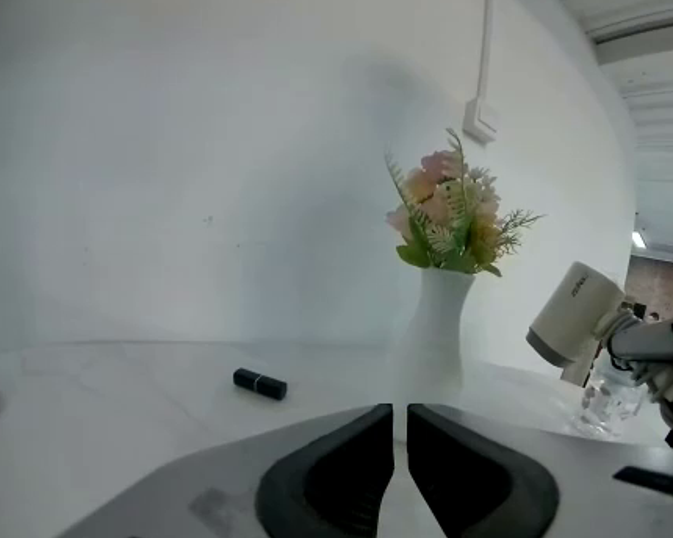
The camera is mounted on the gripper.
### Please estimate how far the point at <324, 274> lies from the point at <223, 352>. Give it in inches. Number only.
8.8

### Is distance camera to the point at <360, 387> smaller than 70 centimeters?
yes

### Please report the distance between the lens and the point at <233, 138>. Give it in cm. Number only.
38.3

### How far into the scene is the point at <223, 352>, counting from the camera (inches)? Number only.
14.9

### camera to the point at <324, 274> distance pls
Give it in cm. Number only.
44.9

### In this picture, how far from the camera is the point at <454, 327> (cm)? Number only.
21.5

